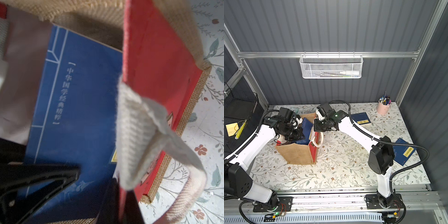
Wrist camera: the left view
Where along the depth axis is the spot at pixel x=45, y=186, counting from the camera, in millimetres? 142 millimetres
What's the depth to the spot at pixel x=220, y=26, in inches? 8.8 inches
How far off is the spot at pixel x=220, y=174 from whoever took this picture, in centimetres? 23.5 centimetres
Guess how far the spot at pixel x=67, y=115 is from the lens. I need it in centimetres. 13.1 centimetres
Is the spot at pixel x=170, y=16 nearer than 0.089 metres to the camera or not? yep
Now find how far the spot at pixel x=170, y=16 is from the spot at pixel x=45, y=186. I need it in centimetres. 15.0 centimetres
